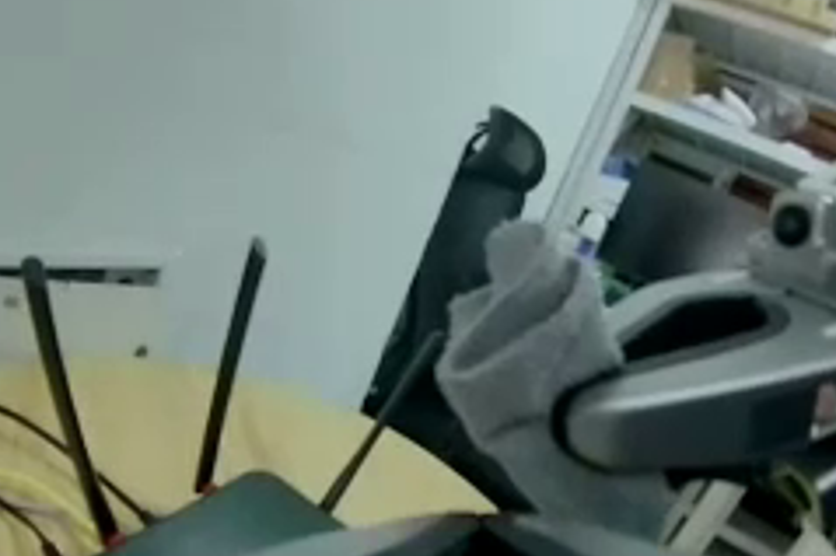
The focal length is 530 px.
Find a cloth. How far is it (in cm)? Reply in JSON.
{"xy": [529, 333], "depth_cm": 14.1}
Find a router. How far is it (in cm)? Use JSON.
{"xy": [183, 536], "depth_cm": 28.2}
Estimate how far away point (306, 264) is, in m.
0.718
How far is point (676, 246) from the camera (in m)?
1.547
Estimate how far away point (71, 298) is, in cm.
43.5
